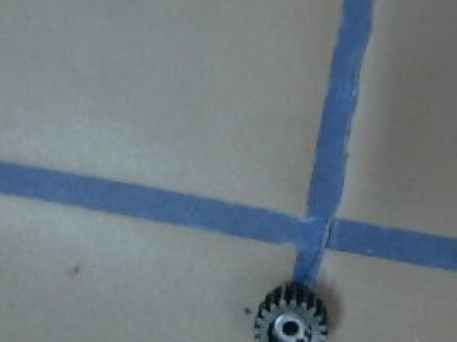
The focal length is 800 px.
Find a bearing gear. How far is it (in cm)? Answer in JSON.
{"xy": [291, 318], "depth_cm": 23.5}
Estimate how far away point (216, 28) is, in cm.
23.1
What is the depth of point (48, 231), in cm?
24.2
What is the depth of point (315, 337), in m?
0.239
